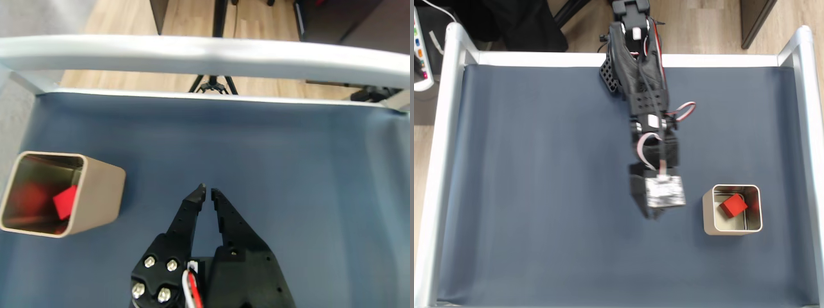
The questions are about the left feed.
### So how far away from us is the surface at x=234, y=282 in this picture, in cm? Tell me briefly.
The surface at x=234, y=282 has a depth from the camera of 6.6 cm.

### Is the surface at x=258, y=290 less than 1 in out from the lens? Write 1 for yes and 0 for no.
0

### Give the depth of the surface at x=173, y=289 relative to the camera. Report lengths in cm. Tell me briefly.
In this image, the depth of the surface at x=173, y=289 is roughly 6.8 cm.

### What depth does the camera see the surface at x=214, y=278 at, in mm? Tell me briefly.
In this image, the depth of the surface at x=214, y=278 is roughly 67 mm.

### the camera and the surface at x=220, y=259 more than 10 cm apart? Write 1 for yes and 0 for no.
0

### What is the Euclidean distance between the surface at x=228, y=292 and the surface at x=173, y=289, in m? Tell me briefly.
Straight-line distance, the surface at x=228, y=292 to the surface at x=173, y=289: 0.024 m.

